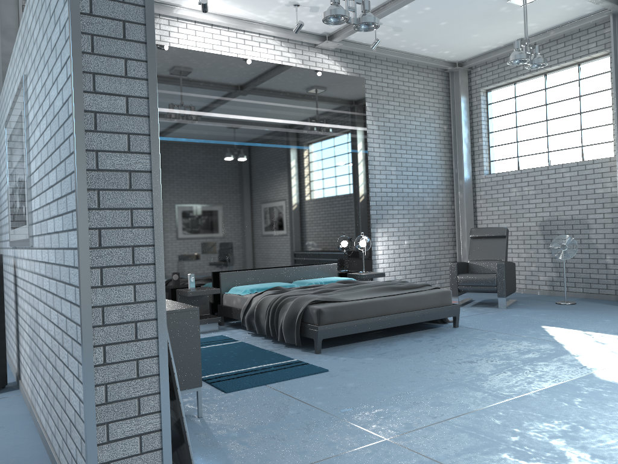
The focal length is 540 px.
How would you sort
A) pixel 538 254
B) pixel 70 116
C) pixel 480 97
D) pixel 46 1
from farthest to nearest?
1. pixel 480 97
2. pixel 538 254
3. pixel 46 1
4. pixel 70 116

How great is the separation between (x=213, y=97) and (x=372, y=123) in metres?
2.80

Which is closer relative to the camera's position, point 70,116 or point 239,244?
point 70,116

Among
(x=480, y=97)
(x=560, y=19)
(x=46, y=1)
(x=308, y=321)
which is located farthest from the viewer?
(x=480, y=97)

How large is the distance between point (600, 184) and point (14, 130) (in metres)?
7.32

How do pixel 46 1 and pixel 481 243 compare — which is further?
pixel 481 243

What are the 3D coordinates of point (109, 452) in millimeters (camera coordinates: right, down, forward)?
(-738, 814, 1980)

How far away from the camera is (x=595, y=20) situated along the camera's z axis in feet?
24.2

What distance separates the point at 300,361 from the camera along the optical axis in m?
4.61

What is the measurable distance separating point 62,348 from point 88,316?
547 millimetres

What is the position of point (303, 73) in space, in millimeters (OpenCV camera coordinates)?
(-83, -2282, 7708)

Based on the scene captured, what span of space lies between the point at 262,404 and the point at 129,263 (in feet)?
6.02

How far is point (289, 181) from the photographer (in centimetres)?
753

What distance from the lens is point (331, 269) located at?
25.3 feet

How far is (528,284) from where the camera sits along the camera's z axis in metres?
8.64

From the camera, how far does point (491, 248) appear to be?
7864mm

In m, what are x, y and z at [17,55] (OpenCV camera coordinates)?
(-1.93, -1.17, 3.55)

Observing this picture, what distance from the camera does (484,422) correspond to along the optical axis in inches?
120

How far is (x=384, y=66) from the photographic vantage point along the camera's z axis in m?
8.76

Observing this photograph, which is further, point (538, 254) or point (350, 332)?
point (538, 254)

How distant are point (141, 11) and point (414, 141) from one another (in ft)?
24.5

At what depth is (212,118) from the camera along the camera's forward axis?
692cm

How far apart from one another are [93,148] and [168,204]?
4685 mm
